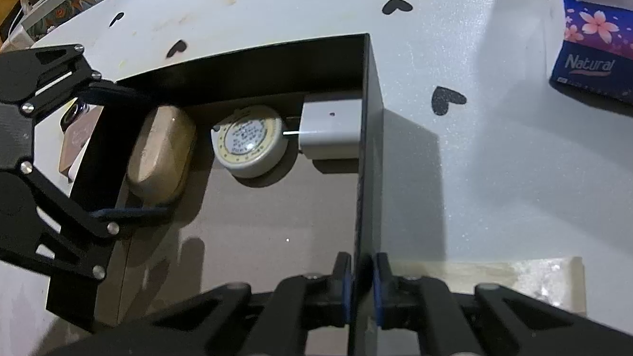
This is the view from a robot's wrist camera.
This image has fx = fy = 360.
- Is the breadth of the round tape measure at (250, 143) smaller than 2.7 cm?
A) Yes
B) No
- B
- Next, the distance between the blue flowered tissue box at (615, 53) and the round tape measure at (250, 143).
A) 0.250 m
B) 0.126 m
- A
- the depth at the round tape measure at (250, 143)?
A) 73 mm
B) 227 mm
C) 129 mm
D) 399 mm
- B
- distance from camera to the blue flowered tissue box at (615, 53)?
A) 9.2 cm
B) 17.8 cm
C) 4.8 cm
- B
